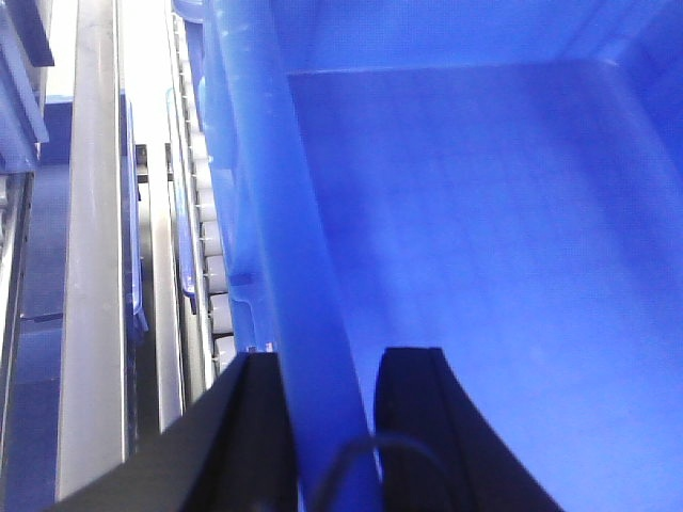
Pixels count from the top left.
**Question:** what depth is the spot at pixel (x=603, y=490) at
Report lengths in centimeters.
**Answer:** That's 26.8 cm.

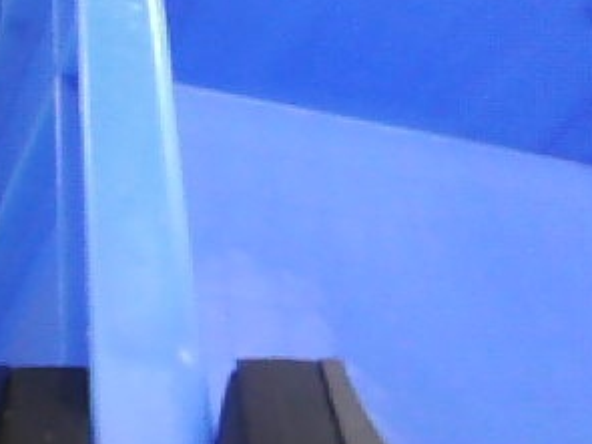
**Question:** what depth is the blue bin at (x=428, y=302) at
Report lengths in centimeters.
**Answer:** That's 37.7 cm.

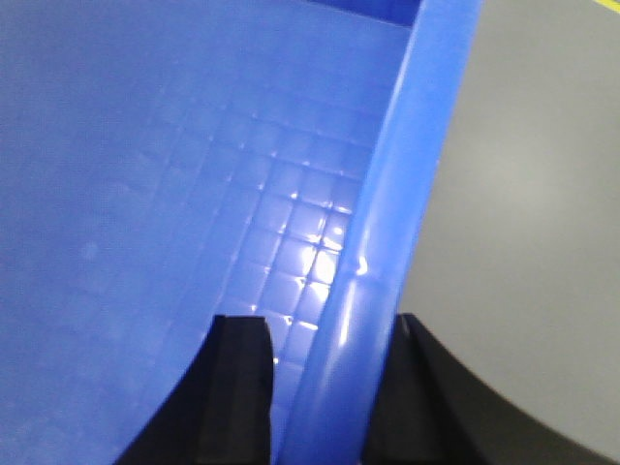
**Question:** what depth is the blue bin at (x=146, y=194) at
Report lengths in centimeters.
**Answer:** That's 27.5 cm.

